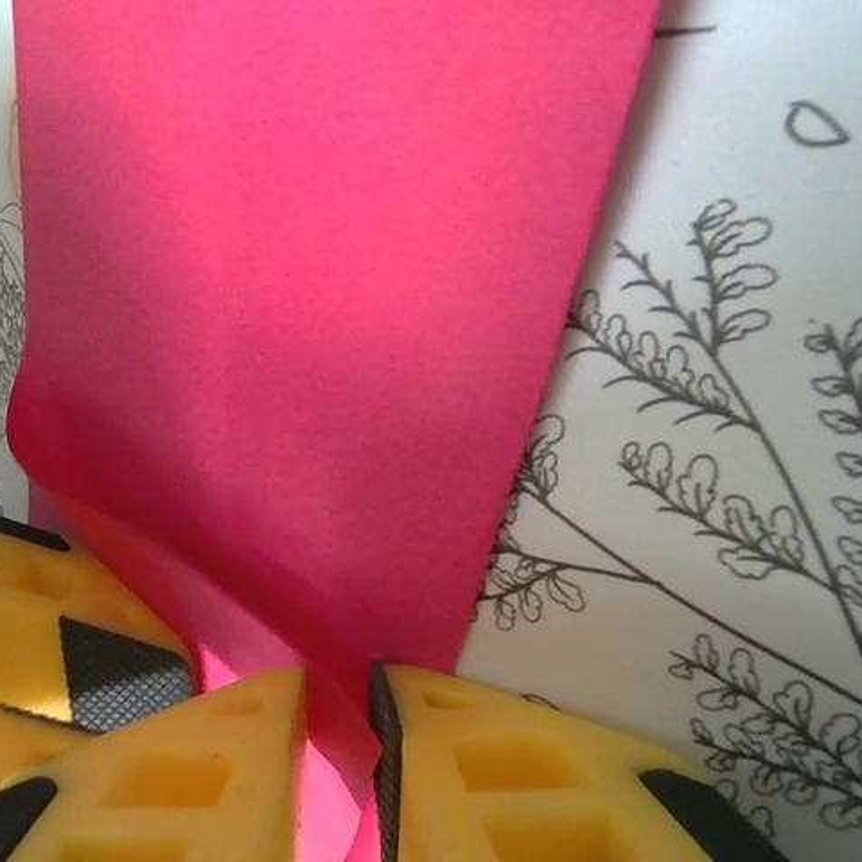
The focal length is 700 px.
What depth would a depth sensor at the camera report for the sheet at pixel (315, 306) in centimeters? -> ~8.1 cm.
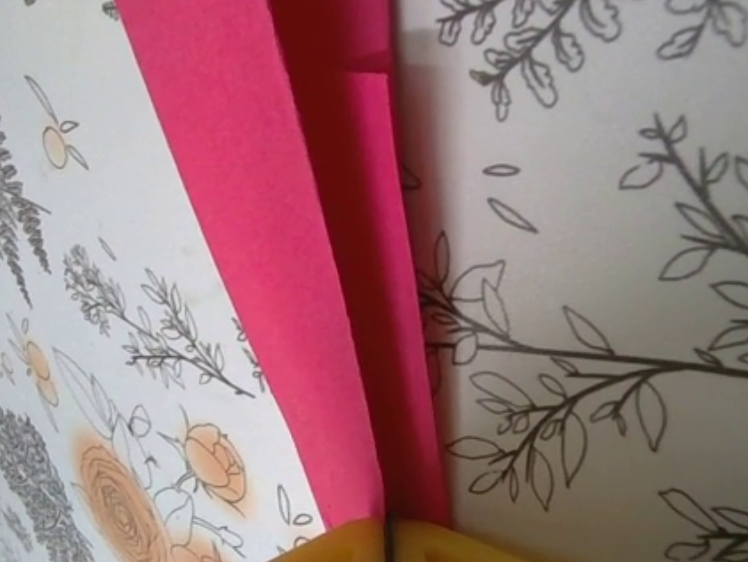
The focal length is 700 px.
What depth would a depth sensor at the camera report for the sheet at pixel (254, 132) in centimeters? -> ~8.3 cm.
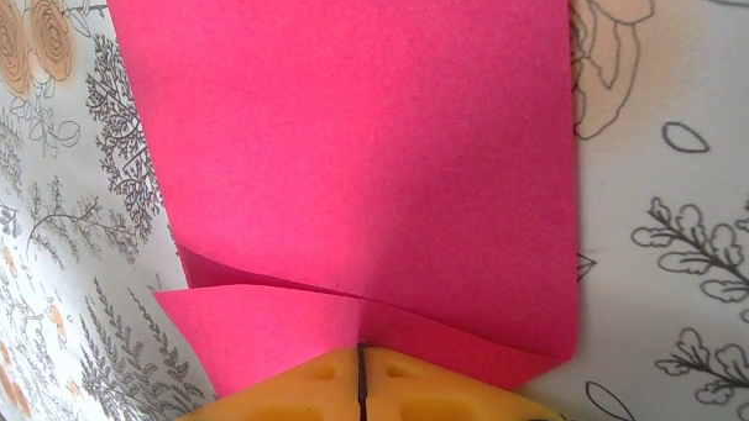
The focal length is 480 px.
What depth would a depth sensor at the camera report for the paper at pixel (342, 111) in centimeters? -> ~8.1 cm.
